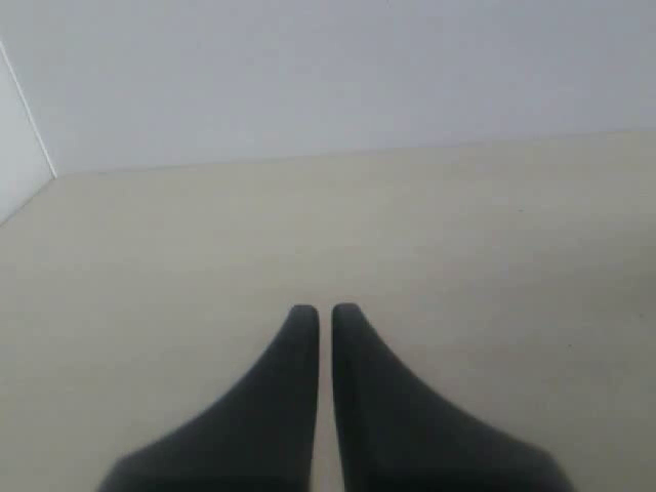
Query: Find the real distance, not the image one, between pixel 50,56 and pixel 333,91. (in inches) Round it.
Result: About 14 inches
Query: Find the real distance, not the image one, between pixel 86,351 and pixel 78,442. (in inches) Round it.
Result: About 4 inches
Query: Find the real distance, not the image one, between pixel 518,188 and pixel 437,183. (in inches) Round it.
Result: About 3 inches
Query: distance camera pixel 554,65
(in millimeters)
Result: About 609 millimeters
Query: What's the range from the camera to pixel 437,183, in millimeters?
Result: About 588 millimeters
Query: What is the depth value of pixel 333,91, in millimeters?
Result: About 646 millimeters
